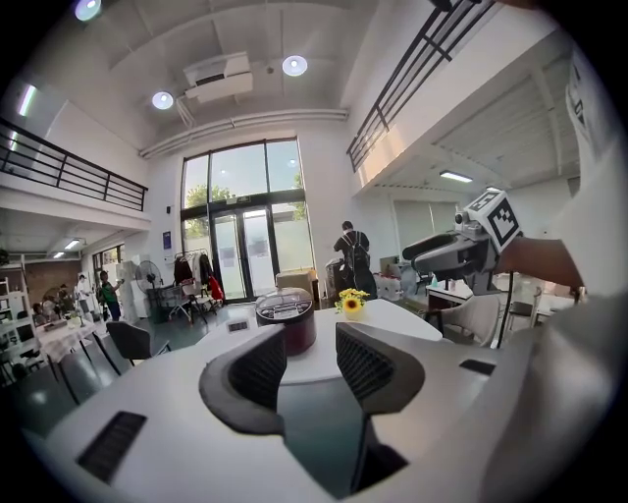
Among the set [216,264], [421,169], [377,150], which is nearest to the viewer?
[377,150]

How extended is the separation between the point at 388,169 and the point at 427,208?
3117mm

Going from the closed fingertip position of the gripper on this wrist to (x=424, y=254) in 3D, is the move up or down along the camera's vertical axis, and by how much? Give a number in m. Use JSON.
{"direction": "up", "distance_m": 0.049}

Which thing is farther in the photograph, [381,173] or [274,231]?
[274,231]

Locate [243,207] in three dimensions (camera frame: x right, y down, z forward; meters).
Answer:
(-1.732, -1.151, 3.605)

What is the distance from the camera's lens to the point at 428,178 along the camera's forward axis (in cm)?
307.9

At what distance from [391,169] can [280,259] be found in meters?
3.165

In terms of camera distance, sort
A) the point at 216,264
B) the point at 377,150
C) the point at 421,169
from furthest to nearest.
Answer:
the point at 216,264, the point at 421,169, the point at 377,150

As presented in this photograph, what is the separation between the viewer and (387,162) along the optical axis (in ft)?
6.834

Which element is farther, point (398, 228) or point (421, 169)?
point (398, 228)

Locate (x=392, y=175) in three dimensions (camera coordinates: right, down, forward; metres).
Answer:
(1.971, -1.817, 3.020)

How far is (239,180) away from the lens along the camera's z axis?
3631mm

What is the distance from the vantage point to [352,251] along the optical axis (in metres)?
2.228

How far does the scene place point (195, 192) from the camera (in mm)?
3477

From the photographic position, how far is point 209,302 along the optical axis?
2.945 meters

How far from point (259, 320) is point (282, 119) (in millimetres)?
4781

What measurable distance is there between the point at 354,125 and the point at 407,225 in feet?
10.605

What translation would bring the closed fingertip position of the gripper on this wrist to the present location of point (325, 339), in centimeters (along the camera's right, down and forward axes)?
(6.5, 36.5, 53.3)

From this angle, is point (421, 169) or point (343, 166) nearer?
point (421, 169)

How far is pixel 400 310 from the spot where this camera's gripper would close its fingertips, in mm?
917

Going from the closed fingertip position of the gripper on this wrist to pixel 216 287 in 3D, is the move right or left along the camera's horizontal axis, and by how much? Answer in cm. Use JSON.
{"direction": "left", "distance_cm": 226.1}

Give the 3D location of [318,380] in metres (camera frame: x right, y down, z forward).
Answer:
(0.029, 0.447, 0.416)

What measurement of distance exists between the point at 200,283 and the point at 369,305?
11.678 ft

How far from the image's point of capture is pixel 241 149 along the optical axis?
11.942 feet

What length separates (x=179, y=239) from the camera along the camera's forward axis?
3289 mm

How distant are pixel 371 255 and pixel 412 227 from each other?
5.881 feet

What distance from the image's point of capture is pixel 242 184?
3.639 meters
